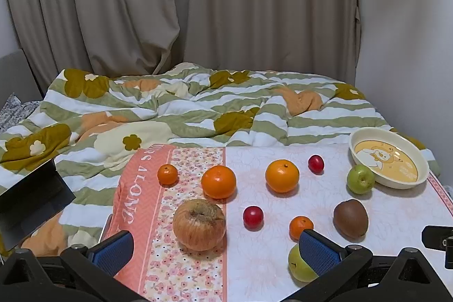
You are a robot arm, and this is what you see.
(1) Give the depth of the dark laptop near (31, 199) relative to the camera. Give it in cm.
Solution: about 69.7 cm
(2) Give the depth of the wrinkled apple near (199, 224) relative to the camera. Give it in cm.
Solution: about 31.8 cm
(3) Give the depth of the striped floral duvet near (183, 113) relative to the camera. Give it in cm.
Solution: about 103.6 cm
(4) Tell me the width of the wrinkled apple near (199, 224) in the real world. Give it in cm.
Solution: about 7.0 cm
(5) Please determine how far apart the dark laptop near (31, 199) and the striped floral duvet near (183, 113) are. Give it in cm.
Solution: about 67.8 cm
